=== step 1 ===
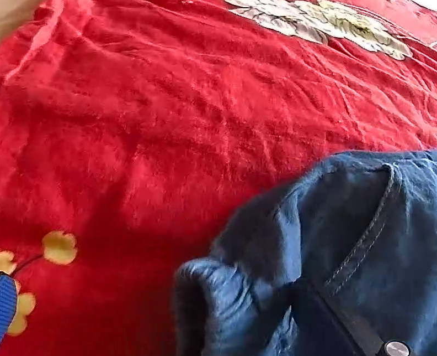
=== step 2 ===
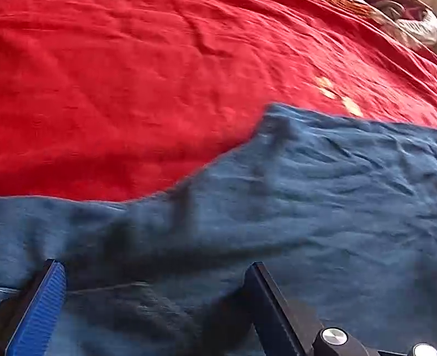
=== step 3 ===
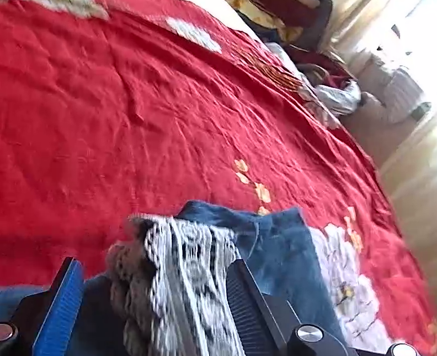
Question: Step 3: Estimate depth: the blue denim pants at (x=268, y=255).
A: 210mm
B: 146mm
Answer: A

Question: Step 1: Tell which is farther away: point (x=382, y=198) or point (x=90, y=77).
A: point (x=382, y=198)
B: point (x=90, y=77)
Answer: B

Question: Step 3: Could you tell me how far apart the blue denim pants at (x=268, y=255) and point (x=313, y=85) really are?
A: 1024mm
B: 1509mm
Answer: B

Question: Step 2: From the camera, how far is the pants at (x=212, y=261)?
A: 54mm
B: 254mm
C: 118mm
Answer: C

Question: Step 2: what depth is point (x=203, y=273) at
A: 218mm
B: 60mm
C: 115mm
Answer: C

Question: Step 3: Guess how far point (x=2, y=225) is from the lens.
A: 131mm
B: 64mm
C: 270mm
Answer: A

